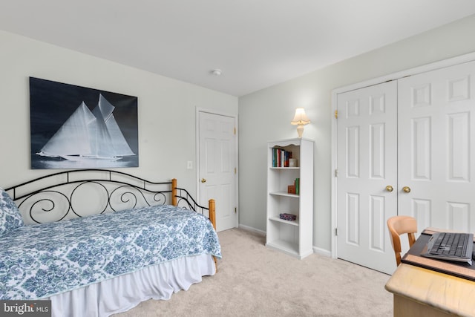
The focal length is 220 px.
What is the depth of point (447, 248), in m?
1.077
